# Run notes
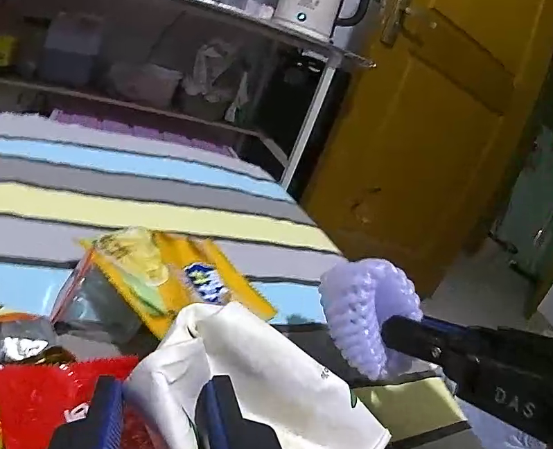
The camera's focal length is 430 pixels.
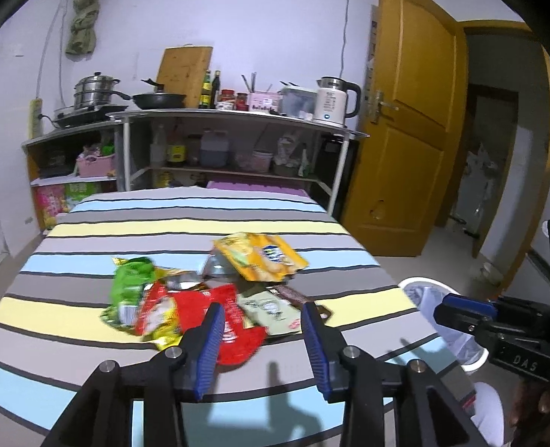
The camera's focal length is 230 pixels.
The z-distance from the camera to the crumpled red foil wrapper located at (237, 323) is 7.5 inches.
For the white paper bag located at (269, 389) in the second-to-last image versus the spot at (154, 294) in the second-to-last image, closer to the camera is the white paper bag located at (269, 389) in the second-to-last image.
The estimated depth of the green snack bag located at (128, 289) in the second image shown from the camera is 6.7 inches.
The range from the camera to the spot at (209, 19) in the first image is 45.9 inches.
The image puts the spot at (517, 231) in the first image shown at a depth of 120.4 inches.
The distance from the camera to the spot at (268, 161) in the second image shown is 49.9 inches.
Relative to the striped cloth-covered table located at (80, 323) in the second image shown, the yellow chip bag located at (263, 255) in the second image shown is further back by 5.4 inches.
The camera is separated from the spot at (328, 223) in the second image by 18.3 inches.
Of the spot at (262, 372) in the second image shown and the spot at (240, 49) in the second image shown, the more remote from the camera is the spot at (240, 49) in the second image shown.
